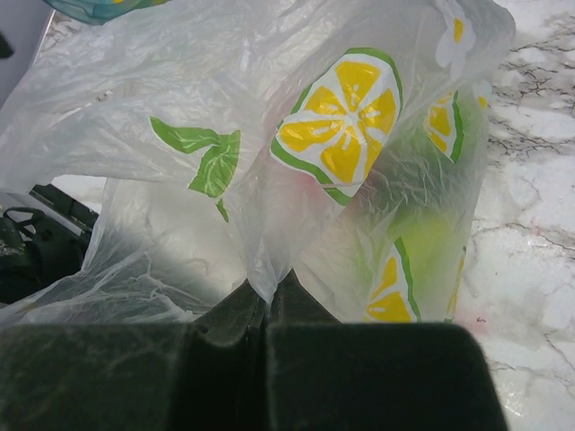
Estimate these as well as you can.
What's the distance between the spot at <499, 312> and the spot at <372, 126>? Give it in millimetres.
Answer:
Roughly 271 millimetres.
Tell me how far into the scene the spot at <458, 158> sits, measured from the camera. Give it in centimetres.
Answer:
Estimated at 28.9 centimetres.
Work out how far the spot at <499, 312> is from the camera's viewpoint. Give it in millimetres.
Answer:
Estimated at 313 millimetres.
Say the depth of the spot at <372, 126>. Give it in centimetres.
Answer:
The depth is 12.7 centimetres.
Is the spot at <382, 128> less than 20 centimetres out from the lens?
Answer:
Yep.
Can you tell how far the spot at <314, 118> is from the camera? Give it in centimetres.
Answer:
Maybe 12.7 centimetres.
